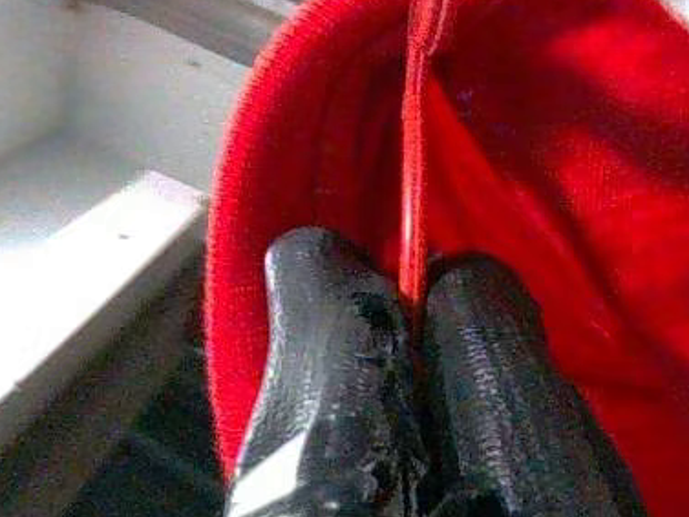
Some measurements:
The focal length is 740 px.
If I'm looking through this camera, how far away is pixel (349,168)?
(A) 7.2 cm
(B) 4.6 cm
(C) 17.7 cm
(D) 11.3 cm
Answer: (D) 11.3 cm
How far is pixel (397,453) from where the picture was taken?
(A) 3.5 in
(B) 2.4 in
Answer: (B) 2.4 in
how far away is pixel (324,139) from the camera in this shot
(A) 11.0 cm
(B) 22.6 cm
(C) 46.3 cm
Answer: (A) 11.0 cm
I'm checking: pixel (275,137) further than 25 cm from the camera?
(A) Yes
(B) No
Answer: (B) No
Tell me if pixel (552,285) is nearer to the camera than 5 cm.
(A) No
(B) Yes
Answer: (A) No
